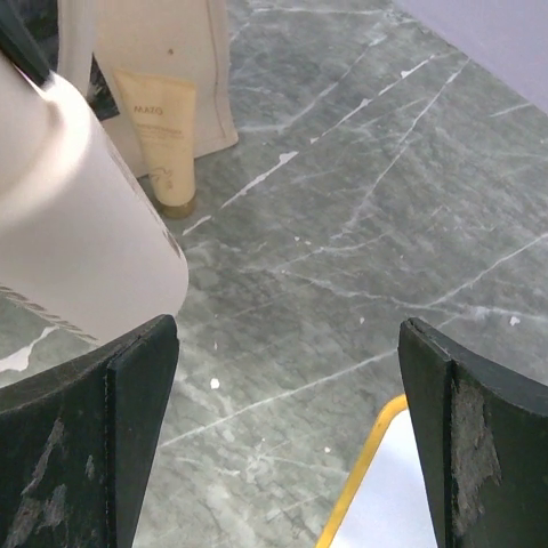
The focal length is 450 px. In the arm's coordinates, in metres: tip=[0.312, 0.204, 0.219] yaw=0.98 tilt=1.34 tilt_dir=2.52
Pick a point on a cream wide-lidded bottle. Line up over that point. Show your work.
Cream wide-lidded bottle: pixel (43, 217)
Spot straight below the gripper: (265, 415)
Error right in the image: about -0.077 m
Error up in the image: about 0.022 m
Image right, in the arm's axes = (cos(yaw), sin(yaw)) = (cos(0.98), sin(0.98)) = (0.557, 0.830)
Image up, in the arm's axes = (-sin(yaw), cos(yaw)) = (-0.830, 0.557)
Move = error right * image right + error up * image up = -0.077 * (0.557, 0.830) + 0.022 * (-0.830, 0.557) = (-0.061, -0.052) m
Goal = tip + move = (0.312, 0.204) + (-0.061, -0.052) = (0.251, 0.152) m
Distance to move = sqrt((-0.061)^2 + (-0.052)^2) = 0.080 m
Lined up already (within 0.02 m)? 0.080 >= 0.02, so no
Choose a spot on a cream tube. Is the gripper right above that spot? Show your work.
Cream tube: pixel (158, 102)
Spot straight below the gripper: (265, 415)
Error right in the image: about -0.084 m
Error up in the image: about 0.177 m
Image right, in the arm's axes = (cos(yaw), sin(yaw)) = (cos(0.98), sin(0.98)) = (0.557, 0.830)
Image up, in the arm's axes = (-sin(yaw), cos(yaw)) = (-0.830, 0.557)
Move = error right * image right + error up * image up = -0.084 * (0.557, 0.830) + 0.177 * (-0.830, 0.557) = (-0.194, 0.029) m
Goal = tip + move = (0.312, 0.204) + (-0.194, 0.029) = (0.118, 0.233) m
Distance to move = sqrt((-0.194)^2 + 0.029^2) = 0.196 m
Lined up (within 0.02 m)? 0.196 >= 0.02, so no
